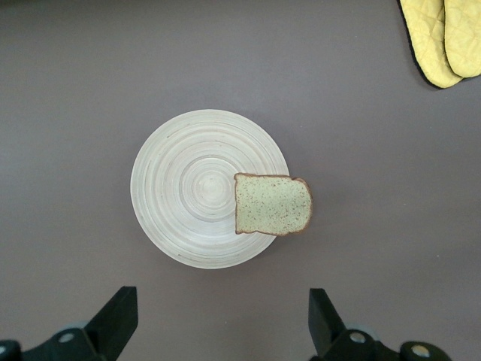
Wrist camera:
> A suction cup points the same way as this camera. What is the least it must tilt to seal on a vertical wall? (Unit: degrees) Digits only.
83
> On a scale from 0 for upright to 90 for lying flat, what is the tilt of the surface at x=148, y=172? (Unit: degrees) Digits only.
68
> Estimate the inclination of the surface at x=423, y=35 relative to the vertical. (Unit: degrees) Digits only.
79
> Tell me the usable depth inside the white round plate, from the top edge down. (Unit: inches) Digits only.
1.0
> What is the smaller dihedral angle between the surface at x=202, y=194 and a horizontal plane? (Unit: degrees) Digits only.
2
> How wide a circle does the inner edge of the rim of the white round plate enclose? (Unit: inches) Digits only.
10.8
